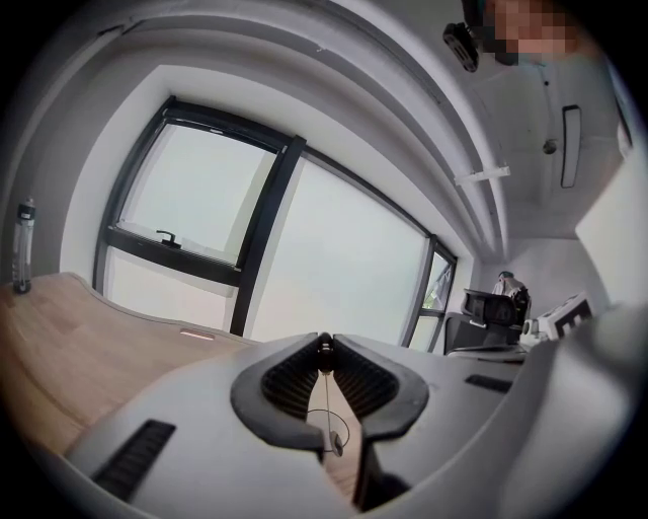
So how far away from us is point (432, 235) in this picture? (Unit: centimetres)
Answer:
154.6
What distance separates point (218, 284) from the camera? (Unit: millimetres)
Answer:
720
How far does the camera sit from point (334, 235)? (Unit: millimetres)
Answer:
1051
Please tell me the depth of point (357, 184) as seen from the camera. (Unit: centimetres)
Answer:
107.3
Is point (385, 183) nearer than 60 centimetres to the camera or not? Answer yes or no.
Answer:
no
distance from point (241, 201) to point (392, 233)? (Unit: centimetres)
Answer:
121.8
